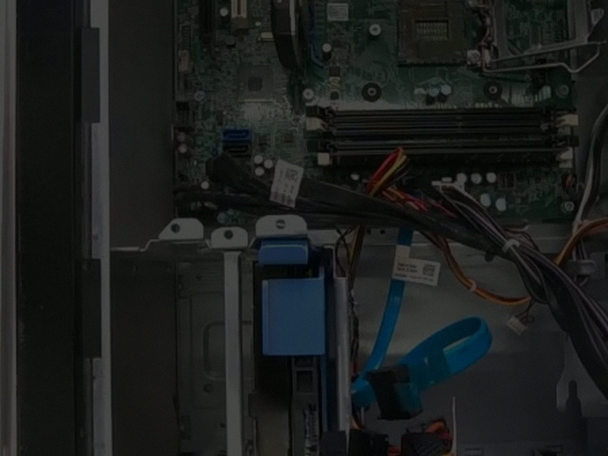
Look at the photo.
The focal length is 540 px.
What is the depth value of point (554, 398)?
32.6 cm
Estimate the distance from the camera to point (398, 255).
28.3 cm
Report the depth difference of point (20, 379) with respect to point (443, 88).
-15.1 cm
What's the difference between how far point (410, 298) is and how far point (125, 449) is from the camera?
9.9 cm
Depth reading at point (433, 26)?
33.3 cm
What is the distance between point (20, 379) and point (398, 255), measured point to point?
18.1 cm
